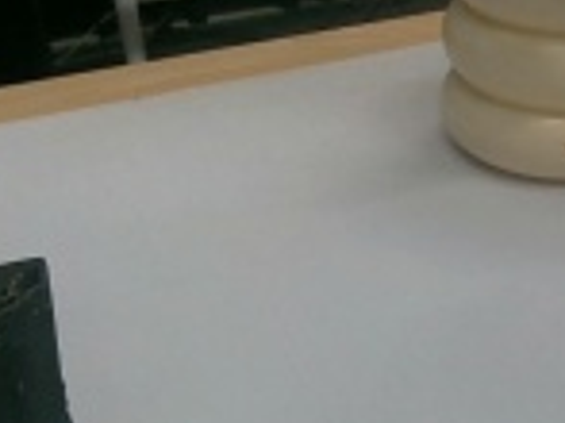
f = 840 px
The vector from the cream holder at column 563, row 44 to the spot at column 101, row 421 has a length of 21.4 cm.
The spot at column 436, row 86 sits 44.0 cm from the camera.
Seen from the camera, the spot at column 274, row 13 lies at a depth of 211.4 cm.
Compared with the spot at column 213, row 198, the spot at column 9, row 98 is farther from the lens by 15.2 cm.
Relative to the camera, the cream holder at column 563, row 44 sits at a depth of 31.5 cm.
